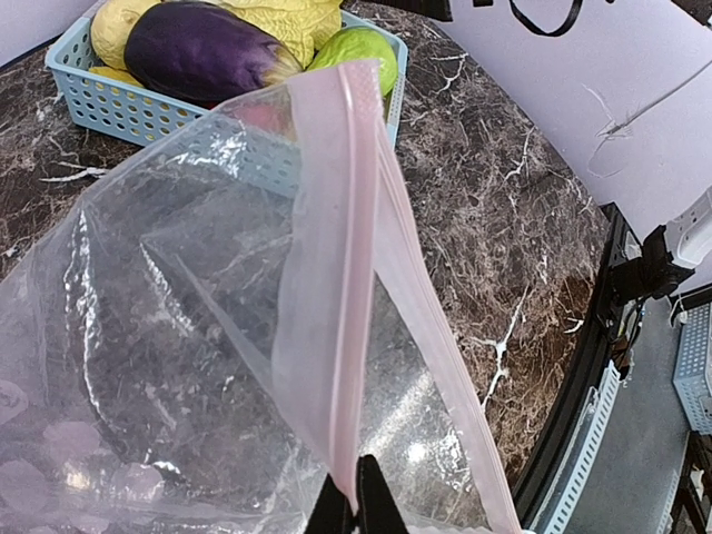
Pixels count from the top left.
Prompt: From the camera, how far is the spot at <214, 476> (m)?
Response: 0.238 metres, roughly.

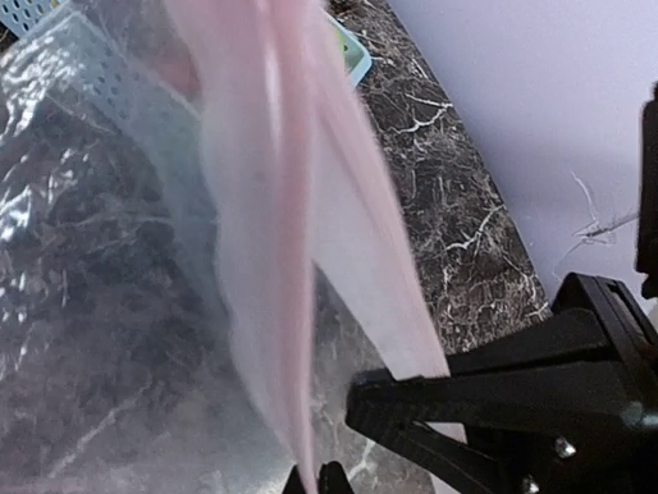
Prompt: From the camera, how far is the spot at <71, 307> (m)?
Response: 0.247 metres, roughly.

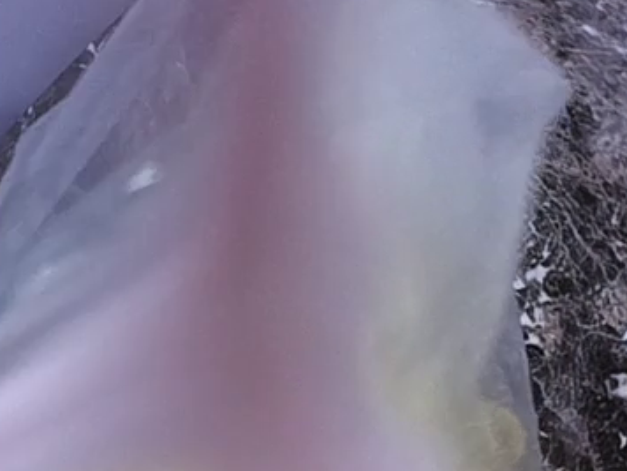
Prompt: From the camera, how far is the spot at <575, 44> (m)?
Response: 0.301 metres, roughly.

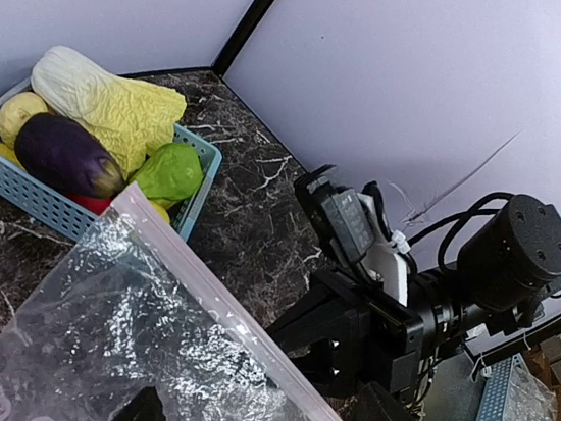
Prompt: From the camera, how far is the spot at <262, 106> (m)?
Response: 0.855 metres, roughly.

